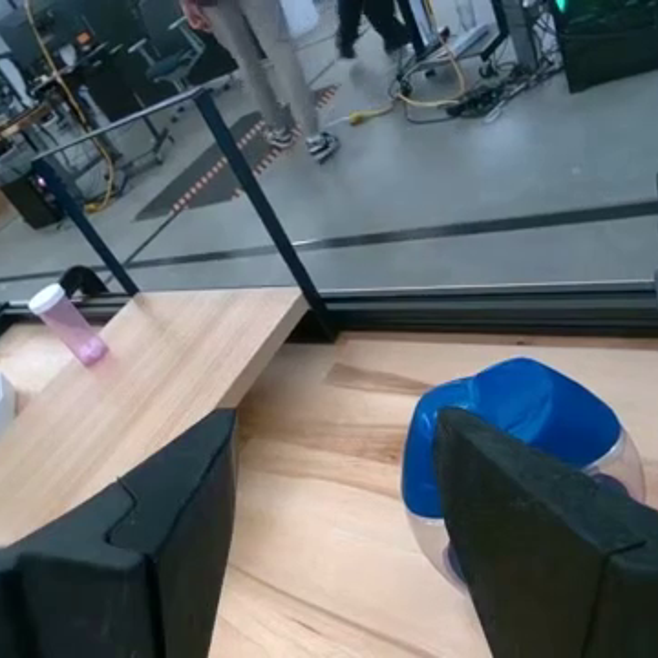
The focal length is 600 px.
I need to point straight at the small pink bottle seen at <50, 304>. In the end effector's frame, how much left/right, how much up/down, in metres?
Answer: 0.177 to the left / 0.073 down
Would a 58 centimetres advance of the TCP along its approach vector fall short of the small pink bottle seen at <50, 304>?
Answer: No.
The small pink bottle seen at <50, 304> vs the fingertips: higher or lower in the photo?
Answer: Higher.
